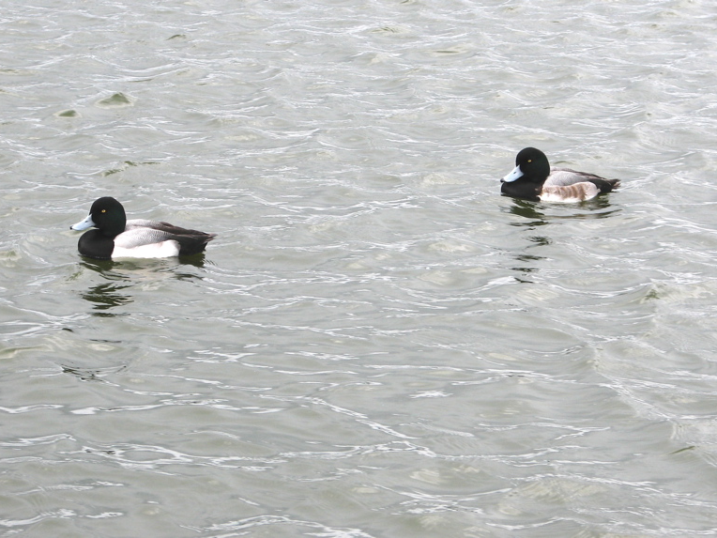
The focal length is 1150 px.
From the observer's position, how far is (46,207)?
13.9 m

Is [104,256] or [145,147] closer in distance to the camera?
[104,256]

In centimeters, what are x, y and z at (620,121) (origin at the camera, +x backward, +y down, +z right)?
(-1749, -224, 399)

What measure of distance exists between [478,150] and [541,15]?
8.29m

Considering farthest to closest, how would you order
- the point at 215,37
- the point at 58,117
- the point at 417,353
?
the point at 215,37, the point at 58,117, the point at 417,353

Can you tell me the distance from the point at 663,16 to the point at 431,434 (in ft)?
56.1

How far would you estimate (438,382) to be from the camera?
975cm

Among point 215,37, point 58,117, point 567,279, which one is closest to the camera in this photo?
point 567,279

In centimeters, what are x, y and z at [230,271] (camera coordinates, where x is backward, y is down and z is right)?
(-1229, 3, -137)

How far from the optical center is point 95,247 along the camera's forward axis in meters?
12.7

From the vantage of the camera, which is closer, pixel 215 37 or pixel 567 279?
pixel 567 279

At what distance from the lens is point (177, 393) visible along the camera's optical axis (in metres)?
9.45

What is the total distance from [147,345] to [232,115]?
7.70 m

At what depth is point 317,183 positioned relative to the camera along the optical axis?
49.1ft

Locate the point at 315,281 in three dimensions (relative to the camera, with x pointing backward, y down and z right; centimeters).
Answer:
(-1198, 13, -44)

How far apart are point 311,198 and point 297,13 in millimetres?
9973

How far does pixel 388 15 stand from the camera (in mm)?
23501

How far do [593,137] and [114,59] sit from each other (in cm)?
853

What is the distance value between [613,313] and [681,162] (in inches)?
212

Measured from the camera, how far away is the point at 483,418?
9.16m

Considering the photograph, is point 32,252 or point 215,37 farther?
point 215,37

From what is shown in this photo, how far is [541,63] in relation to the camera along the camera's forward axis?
67.2 ft

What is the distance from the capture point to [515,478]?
822cm
